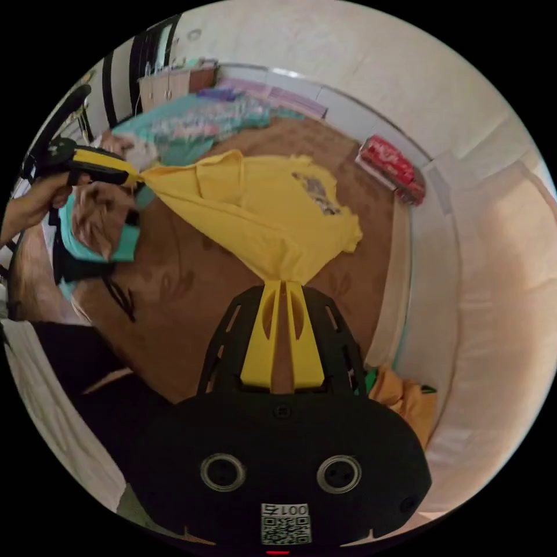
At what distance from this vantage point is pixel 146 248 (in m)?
0.388

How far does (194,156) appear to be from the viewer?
56.4 centimetres

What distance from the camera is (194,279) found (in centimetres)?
39.8

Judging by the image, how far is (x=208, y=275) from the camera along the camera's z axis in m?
0.408

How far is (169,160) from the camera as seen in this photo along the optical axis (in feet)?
1.721
